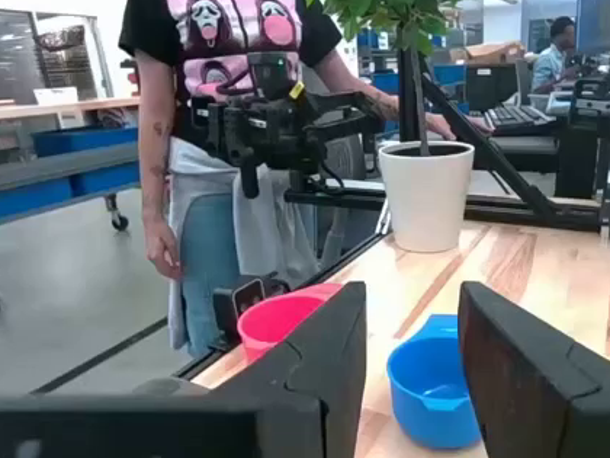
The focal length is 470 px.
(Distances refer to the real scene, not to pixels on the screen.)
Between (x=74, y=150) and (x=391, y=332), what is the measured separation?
285.4 cm

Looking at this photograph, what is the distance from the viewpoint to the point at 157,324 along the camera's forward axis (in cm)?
213.7

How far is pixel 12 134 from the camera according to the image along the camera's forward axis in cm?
301.7

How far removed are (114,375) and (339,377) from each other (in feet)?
6.460

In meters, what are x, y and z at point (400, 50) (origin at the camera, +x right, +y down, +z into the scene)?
(0.127, -0.238, 0.615)

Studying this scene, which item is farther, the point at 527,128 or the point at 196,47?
the point at 527,128

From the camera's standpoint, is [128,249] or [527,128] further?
[128,249]

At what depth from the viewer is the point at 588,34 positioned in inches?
47.90

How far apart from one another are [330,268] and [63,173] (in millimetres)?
2394

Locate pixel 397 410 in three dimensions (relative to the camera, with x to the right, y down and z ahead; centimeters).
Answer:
(6.4, 12.5, 32.1)

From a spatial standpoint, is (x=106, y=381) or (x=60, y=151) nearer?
(x=106, y=381)

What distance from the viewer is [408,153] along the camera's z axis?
2.256 ft

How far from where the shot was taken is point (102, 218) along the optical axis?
3942 mm

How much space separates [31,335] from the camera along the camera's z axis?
2.228m

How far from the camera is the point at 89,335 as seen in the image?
7.080 ft

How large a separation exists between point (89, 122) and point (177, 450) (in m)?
3.488

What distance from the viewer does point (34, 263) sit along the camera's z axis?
3.114 meters

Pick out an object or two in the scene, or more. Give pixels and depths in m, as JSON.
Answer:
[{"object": "black printed T-shirt", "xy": [227, 45], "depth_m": 0.900}]
